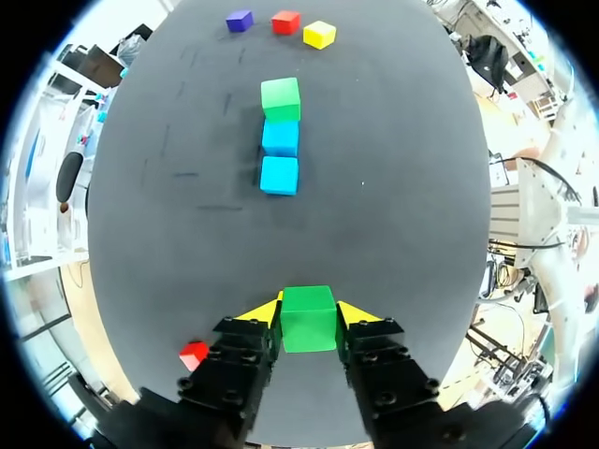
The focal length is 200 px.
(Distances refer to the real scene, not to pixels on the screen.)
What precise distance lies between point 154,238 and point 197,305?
0.10 m

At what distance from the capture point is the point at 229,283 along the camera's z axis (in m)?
0.20

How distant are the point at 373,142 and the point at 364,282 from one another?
153 mm

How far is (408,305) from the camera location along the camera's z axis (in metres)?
0.20

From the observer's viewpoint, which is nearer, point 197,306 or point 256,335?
point 256,335

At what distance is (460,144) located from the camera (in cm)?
19.5

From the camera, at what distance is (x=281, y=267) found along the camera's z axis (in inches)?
7.75

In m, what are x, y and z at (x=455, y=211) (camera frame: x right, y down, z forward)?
(0.187, -0.021, 0.200)

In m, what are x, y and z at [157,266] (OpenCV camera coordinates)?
(-0.190, 0.048, 0.192)

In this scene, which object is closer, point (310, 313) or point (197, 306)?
point (310, 313)

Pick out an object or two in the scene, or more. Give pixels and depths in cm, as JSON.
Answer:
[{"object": "green cube", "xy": [309, 317], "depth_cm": 9.7}]

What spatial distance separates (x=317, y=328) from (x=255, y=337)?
4.1 centimetres

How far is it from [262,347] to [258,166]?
0.17 meters

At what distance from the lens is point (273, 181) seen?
16.2 cm

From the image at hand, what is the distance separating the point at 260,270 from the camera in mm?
197

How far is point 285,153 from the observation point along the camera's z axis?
6.90 inches

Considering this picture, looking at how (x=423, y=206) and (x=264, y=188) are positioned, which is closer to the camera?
(x=264, y=188)

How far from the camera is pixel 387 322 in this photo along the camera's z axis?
0.256 feet
